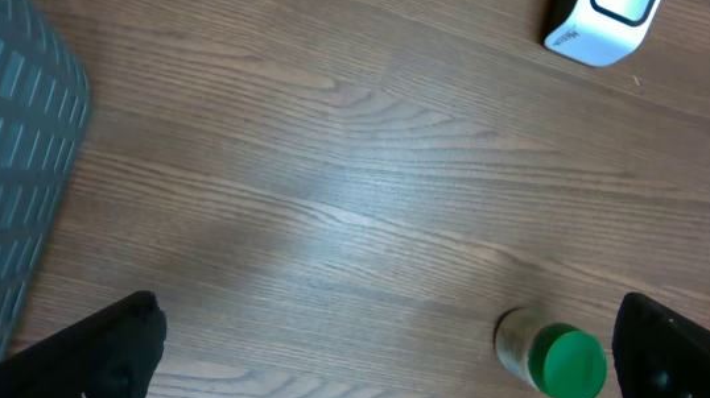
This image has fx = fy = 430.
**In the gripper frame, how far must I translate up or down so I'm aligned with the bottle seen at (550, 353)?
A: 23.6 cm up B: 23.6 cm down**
B: 23.6 cm down

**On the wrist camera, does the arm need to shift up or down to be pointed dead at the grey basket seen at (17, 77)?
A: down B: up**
B: up

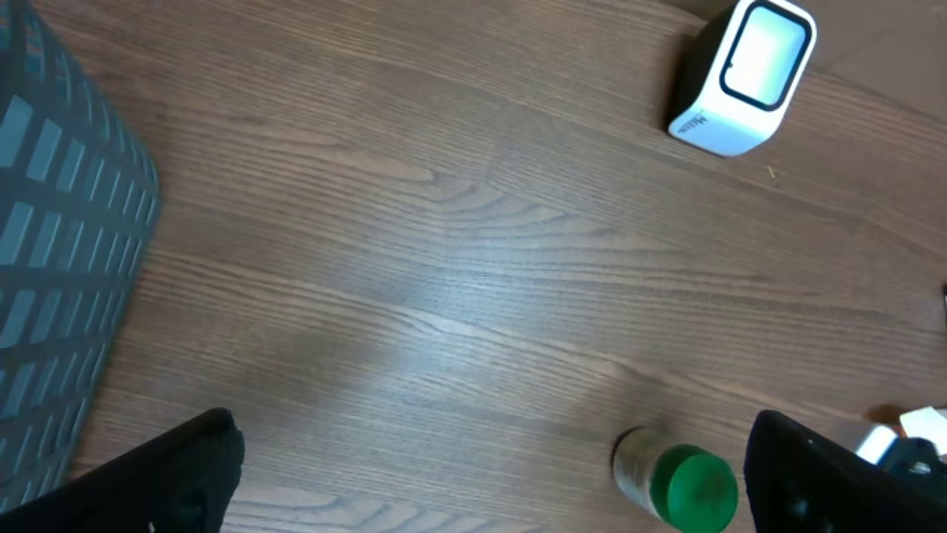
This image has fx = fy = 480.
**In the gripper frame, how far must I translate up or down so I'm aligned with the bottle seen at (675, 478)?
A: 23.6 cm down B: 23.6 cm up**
A: 23.6 cm down

